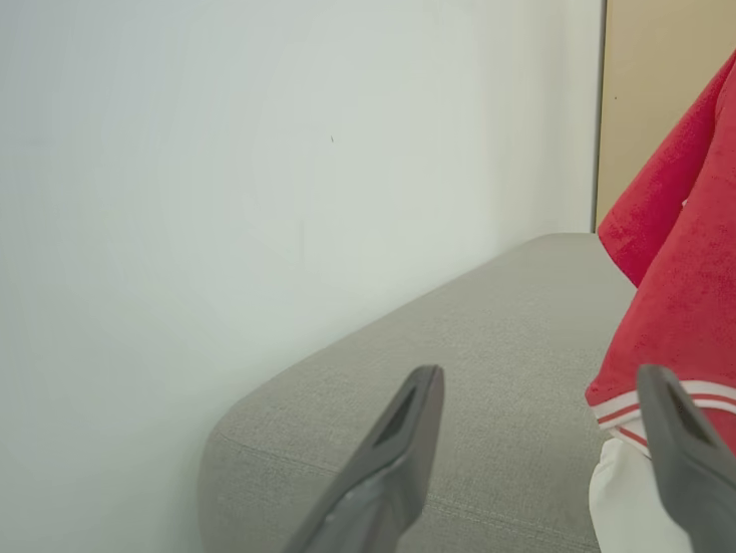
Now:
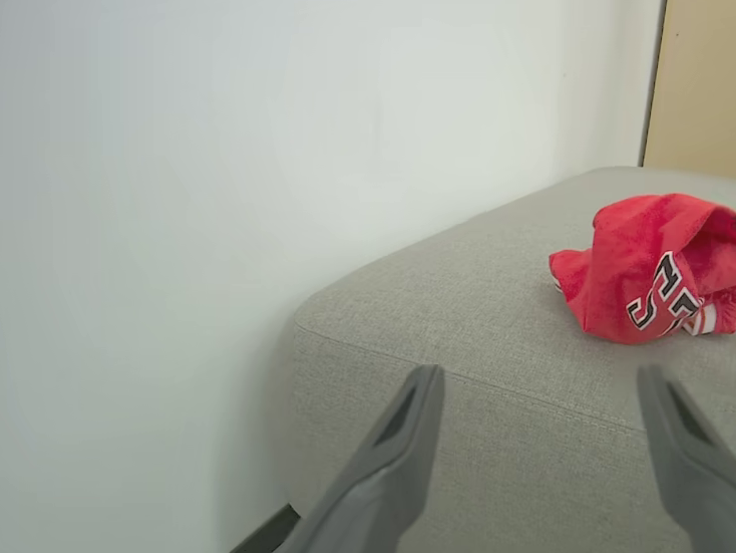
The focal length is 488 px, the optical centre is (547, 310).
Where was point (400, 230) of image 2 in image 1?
[332, 323]
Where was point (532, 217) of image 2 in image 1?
[456, 302]
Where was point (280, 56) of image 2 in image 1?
[200, 195]
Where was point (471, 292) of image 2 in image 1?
[376, 393]
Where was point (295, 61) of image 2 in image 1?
[215, 197]
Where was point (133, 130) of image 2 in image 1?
[63, 282]
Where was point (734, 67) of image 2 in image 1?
[668, 128]
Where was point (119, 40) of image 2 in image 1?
[47, 210]
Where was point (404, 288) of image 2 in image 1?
[317, 392]
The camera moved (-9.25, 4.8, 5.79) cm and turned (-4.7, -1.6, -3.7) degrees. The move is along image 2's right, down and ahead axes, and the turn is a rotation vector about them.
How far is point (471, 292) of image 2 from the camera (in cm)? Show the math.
Match in image 1: (376, 393)
Lens distortion: small
Without the rotation = (376, 393) rotated by (4.7, 1.6, 3.7) degrees = (389, 341)
Shift in x = 389 - 471 = -82 px
Pixels from centre = 389 - 547 = -158 px
Depth = (focal length × move right - pixels from centre × move ahead) / shift = (488 × (-9.25) - (-158) × 5.79) / (-82) = (-4514 - (-914.82)) / (-82) = -3599.18 / (-82) = 43.9 cm
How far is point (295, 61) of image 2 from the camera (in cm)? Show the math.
Match in image 1: (215, 197)
Lens distortion: small
Without the rotation = (215, 197) rotated by (4.7, 1.6, 3.7) degrees = (236, 135)
Shift in y = 135 - 61 = 74 px
Pixels from centre = 135 - 310 = -175 px
Depth = (focal length × move down - pixels from centre × move ahead) / shift = (488 × 4.8 - (-175) × 5.79) / 74 = (2342.4 - (-1013.25)) / 74 = 3355.65 / 74 = 45.3 cm
